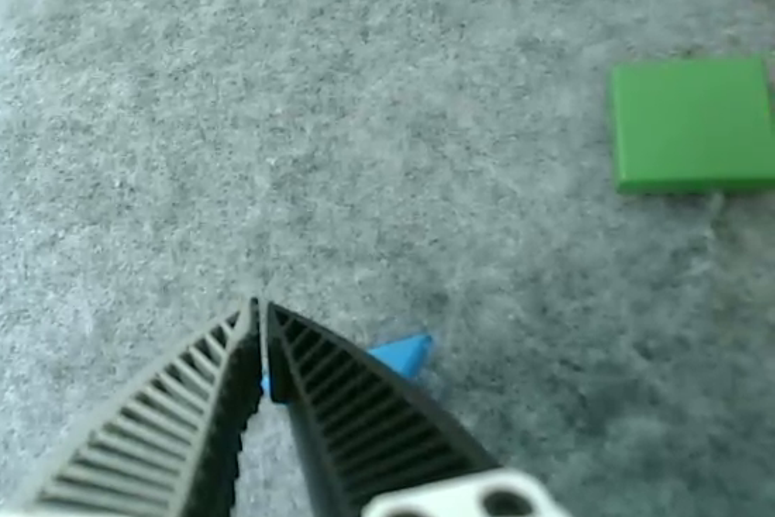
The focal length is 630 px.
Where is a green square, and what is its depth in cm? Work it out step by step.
Pixel: (692, 119)
Opposite edges: (690, 59), (696, 190)
Size in the image = sqrt((696 - 690)**2 + (190 - 59)**2) = 131 px
Physical size ~ 3.5 cm
Distance = focal length * physical size / size in the image = 630 * 3.5 / 131 = 16.8 cm
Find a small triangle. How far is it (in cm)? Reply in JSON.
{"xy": [403, 355], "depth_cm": 16.3}
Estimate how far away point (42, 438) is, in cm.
18.9
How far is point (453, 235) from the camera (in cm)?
17.8
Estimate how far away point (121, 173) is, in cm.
21.5
